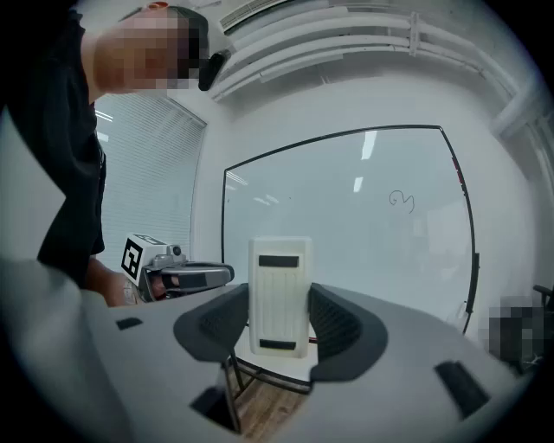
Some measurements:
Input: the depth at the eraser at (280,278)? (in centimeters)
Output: Approx. 9.7cm.
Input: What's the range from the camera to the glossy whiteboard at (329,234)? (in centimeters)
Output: Approx. 48.9cm.
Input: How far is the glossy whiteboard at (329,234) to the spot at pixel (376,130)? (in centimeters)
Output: Approx. 51.1cm.
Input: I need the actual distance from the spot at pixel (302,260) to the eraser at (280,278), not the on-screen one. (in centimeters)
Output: Approx. 2.3cm.
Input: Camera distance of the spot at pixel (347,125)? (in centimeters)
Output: Approx. 77.1cm.
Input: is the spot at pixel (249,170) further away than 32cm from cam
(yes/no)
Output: Yes.
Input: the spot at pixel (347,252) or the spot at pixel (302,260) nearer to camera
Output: The spot at pixel (302,260).
